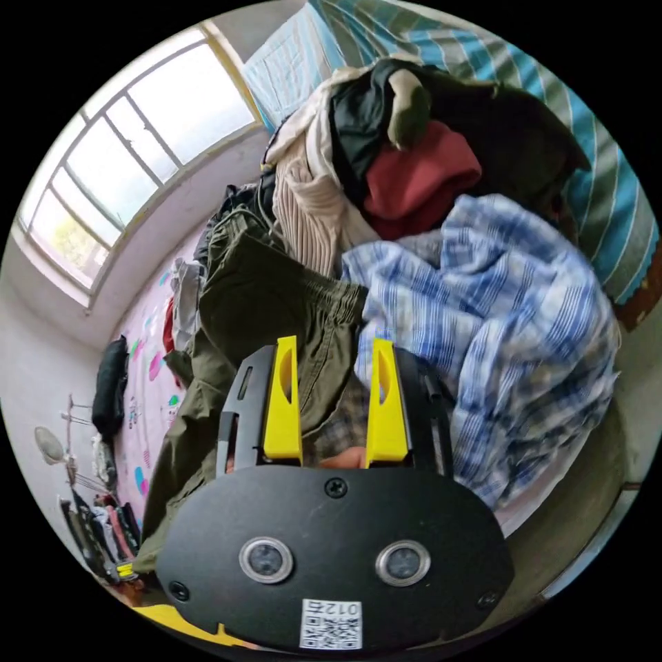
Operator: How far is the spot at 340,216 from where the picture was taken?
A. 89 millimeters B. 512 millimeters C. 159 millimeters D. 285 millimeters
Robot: D. 285 millimeters
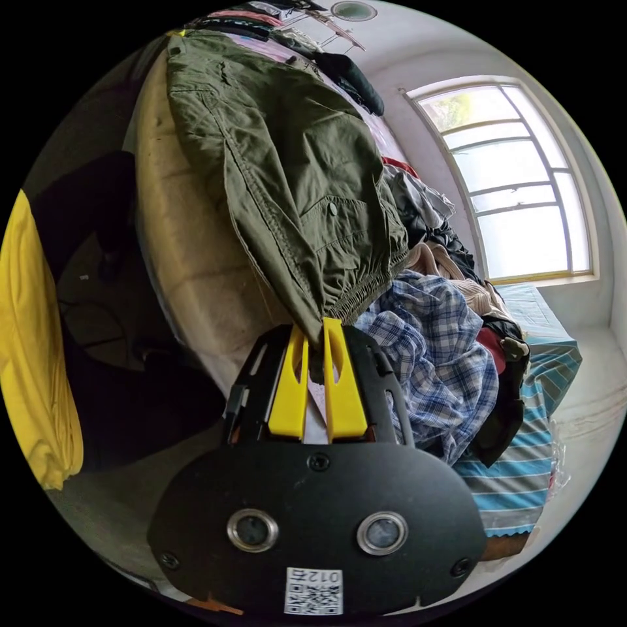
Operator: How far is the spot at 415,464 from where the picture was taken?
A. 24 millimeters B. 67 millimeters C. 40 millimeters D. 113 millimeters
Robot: C. 40 millimeters
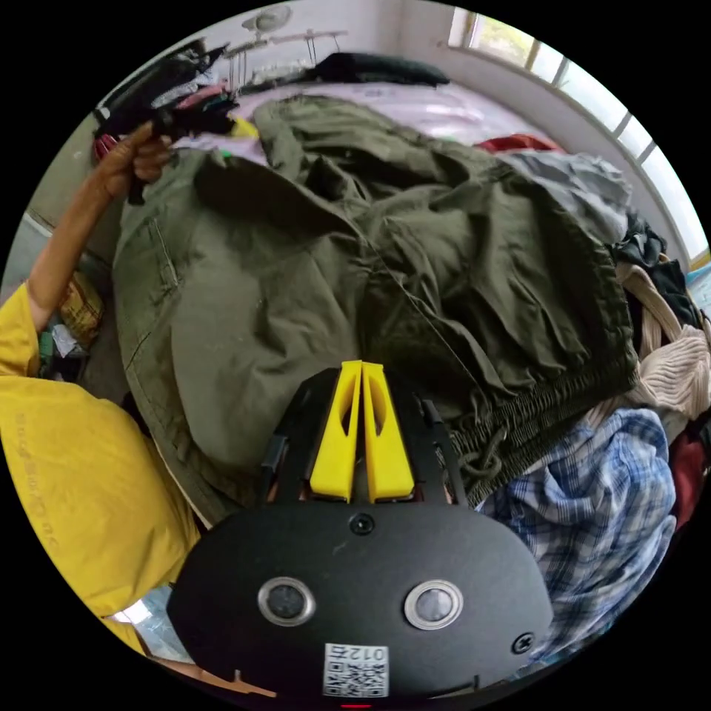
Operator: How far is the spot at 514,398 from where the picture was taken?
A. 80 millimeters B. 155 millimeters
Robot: B. 155 millimeters
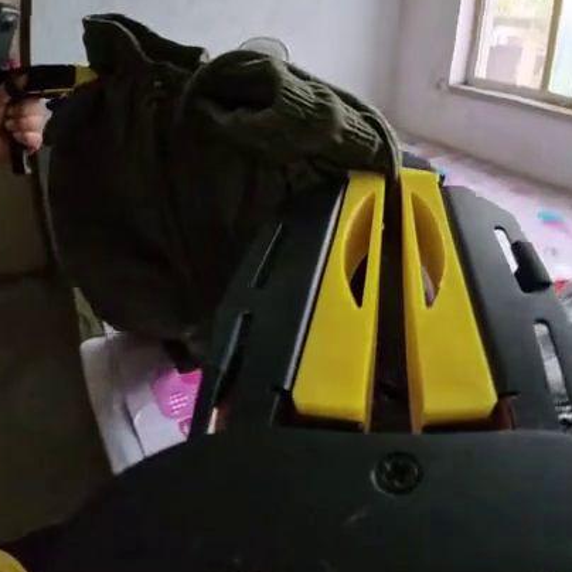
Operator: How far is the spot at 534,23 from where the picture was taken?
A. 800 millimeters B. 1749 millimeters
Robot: B. 1749 millimeters
